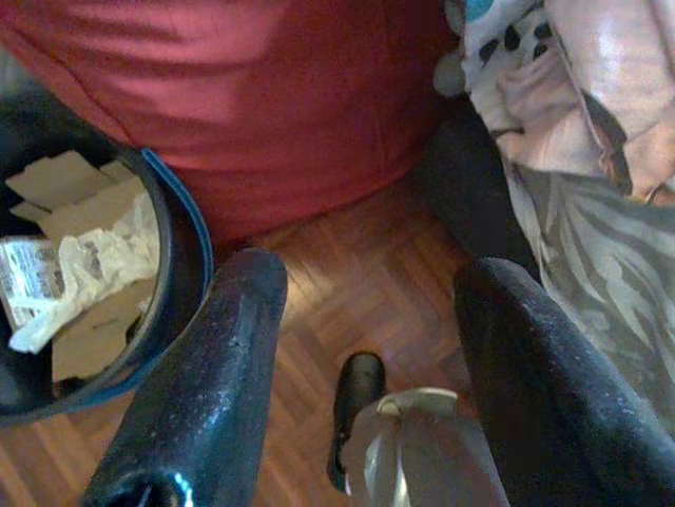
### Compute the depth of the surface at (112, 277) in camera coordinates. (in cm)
~48.2 centimetres

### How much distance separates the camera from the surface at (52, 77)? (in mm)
~283 millimetres

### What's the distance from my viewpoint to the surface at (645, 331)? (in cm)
~37.8 centimetres

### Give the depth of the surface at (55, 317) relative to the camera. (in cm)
~47.0 centimetres

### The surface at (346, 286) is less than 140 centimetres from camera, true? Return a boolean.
true

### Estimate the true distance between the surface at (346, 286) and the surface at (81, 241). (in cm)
~36.0 centimetres

